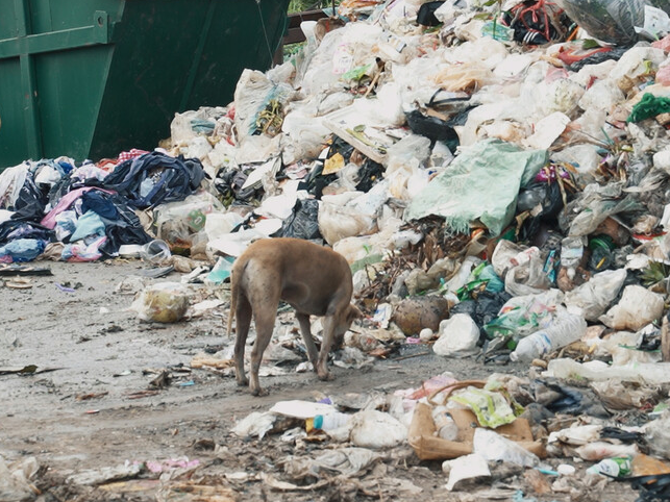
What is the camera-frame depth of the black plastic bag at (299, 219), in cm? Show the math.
Opposite edges: (272, 234), (320, 234)
Physical size across the line of sight ≈ 32.3 cm
Apparent size = 320 − 272 = 48 px
Focal length ≈ 1000 px
Depth = focal length × physical size ÷ apparent size = 1000 × 32.3 ÷ 48 = 672.9 cm
